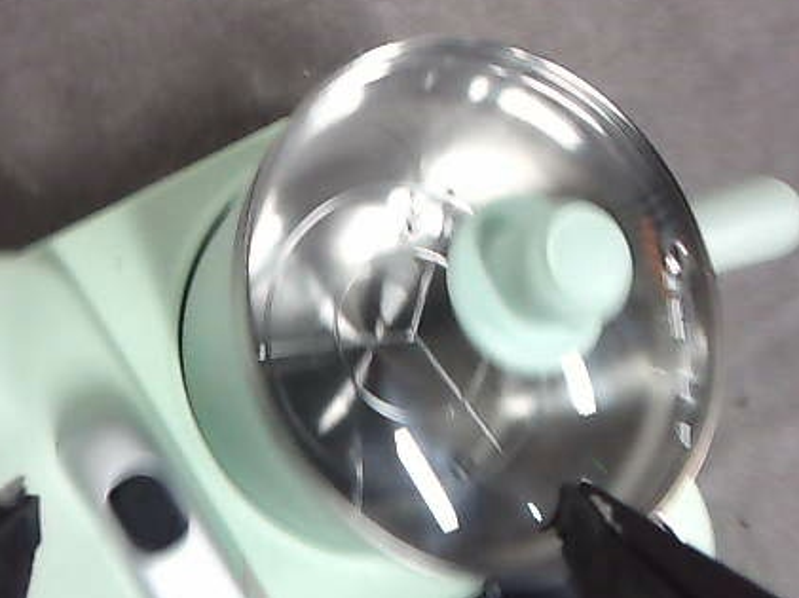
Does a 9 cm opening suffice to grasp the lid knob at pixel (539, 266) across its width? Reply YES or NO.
YES
